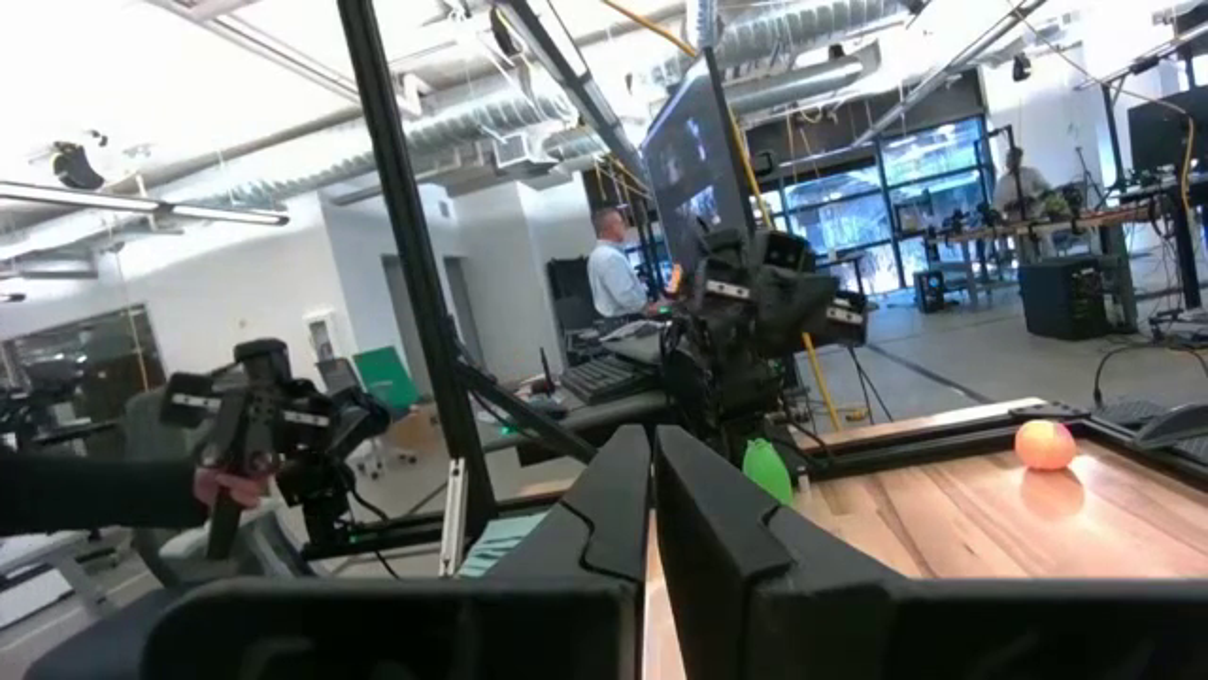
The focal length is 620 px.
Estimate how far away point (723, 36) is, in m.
4.005
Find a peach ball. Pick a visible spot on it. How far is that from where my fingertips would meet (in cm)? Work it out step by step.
Where the fingertips would meet: at (659, 449), depth: about 10.9 cm
Peach ball: at (1044, 444), depth: about 61.5 cm
Ahead = object depth - fingertip depth = 61.5 - 10.9 = 50.6 cm
Right of the fingertips: about 43.9 cm
Down from the fingertips: about 8.3 cm
Straight-line distance = sqrt(ahead^2 + right^2 + down^2) = sqrt(50.6^2 + 43.9^2 + 8.3^2) = 67.5 cm
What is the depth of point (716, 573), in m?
0.070
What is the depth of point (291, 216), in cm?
502.8
